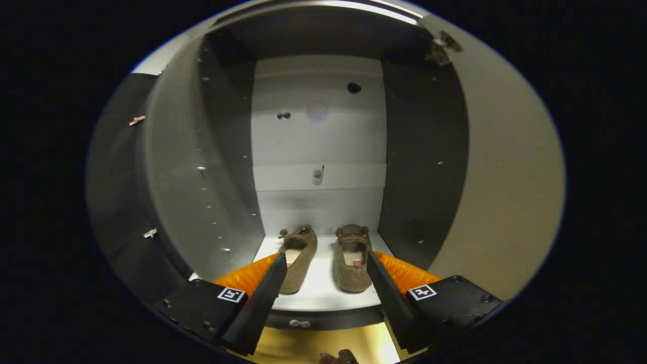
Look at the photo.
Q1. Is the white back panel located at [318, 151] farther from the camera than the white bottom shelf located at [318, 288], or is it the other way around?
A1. the white back panel

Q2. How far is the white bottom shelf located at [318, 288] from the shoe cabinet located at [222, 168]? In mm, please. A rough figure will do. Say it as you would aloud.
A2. three hundred seventeen millimetres

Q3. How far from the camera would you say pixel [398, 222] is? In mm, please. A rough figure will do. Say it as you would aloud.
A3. three hundred forty-seven millimetres

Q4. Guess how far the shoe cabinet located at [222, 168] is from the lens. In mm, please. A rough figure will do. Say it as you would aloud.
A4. two hundred thirty-five millimetres

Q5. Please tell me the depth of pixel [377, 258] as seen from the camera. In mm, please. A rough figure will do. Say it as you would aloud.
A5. one hundred twenty-seven millimetres

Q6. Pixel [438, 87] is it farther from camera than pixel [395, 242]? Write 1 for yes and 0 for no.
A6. 0

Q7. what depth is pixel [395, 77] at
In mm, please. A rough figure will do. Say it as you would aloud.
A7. two hundred seventy-one millimetres

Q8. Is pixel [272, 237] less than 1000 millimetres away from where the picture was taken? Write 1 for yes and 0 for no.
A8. 1

